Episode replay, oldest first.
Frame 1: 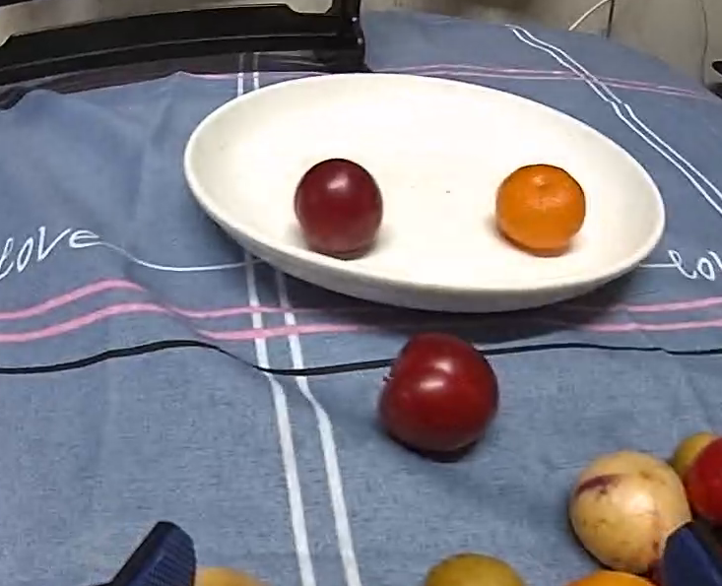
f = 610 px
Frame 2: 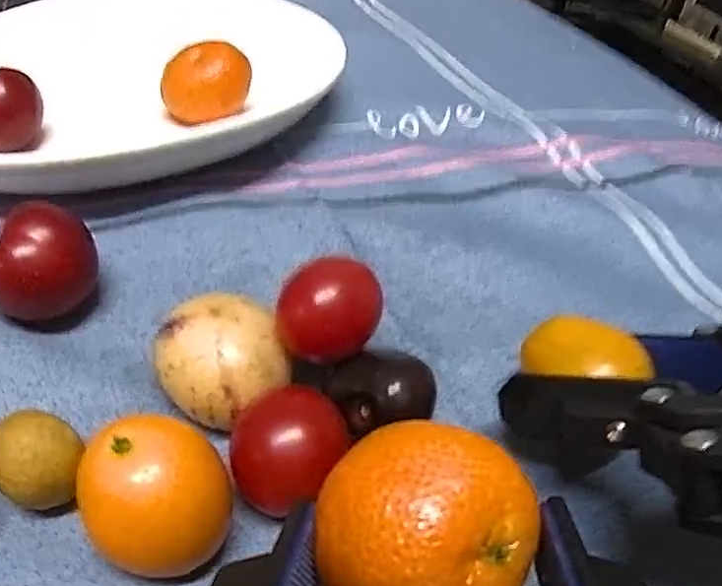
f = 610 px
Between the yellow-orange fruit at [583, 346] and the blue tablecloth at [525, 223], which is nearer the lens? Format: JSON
{"answer": "yellow-orange fruit"}
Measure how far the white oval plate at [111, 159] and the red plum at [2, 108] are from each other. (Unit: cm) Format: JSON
{"answer_cm": 7.6}
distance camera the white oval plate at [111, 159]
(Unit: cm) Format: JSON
{"answer_cm": 20.3}
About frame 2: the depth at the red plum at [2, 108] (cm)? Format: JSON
{"answer_cm": 22.2}
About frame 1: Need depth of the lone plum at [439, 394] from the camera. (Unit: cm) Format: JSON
{"answer_cm": 18.4}
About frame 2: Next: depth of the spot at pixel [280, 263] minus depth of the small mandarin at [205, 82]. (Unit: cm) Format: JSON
{"answer_cm": -4.1}
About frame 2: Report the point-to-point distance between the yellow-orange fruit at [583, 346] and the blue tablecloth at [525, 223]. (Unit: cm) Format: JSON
{"answer_cm": 11.2}
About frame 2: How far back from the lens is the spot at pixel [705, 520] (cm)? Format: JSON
{"answer_cm": 8.8}
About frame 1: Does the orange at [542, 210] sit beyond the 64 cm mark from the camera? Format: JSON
{"answer": false}
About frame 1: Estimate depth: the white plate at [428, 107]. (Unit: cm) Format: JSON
{"answer_cm": 40.1}
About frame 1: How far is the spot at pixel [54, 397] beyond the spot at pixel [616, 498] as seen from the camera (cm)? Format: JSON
{"answer_cm": 4.4}
